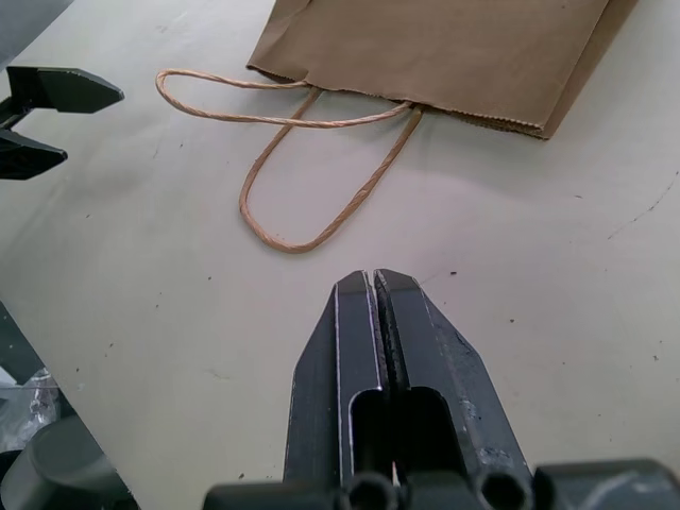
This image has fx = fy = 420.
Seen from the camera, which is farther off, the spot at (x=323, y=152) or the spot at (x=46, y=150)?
the spot at (x=46, y=150)
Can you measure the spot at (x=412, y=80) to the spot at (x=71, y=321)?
roughly 21.7 cm
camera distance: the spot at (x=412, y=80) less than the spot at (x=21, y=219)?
yep
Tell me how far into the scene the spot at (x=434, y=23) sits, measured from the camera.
roughly 19.4 cm
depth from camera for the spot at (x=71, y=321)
roughly 22.8 cm
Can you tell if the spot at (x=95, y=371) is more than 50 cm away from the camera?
nope
